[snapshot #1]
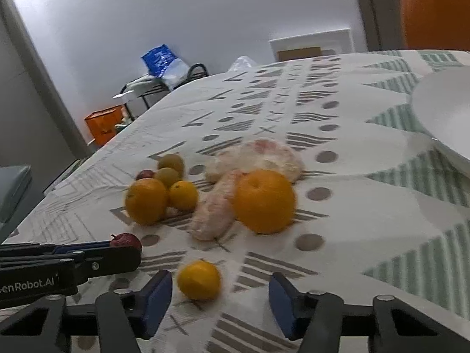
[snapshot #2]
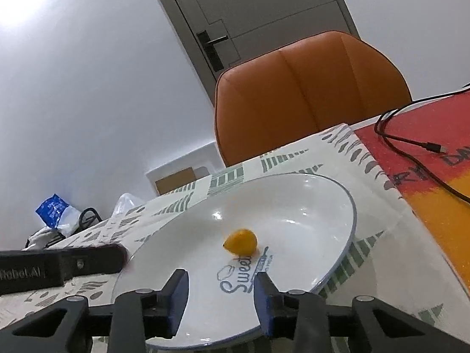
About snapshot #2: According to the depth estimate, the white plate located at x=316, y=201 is 26 centimeters from the camera.
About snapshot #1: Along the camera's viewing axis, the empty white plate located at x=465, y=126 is 21 centimeters out.
